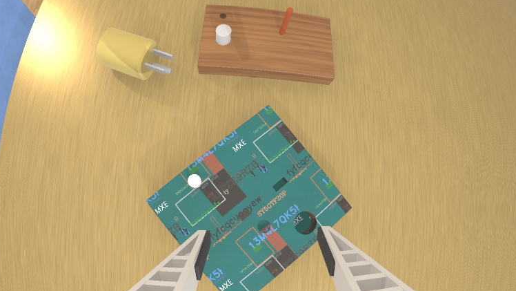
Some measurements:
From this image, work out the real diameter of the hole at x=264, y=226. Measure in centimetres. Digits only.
0.9
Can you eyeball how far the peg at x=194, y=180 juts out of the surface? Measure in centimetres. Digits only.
0.8
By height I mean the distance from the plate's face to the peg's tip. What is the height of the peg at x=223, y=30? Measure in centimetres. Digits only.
1.2
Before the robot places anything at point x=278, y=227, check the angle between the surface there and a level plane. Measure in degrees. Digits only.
0
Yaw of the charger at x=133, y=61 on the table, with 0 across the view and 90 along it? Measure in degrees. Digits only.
21
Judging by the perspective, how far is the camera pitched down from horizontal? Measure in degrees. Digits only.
76
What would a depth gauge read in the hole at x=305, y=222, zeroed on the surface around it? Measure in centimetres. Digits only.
1.3
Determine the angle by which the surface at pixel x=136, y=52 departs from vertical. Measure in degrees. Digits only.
84
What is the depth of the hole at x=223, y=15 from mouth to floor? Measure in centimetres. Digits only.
0.6
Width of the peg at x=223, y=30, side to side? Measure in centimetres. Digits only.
1.2
